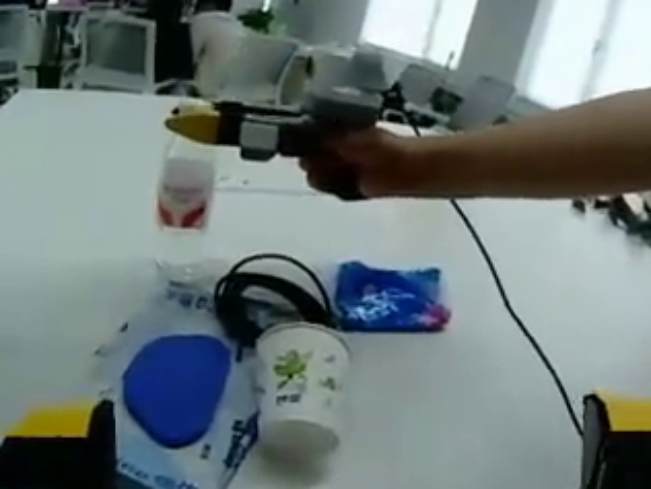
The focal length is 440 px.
- Told to pick the object farther right in the photo, which should the robot choose: the bottle located at 184,194 or the paper cup?
- the paper cup
- From the viewpoint of someone looking out from the camera, is the bottle located at 184,194 on their right or left?
- left
- If a grayscale depth render shows close things white and distant things black, which would be whiter, the blue packet located at 371,298 or the paper cup?
- the paper cup
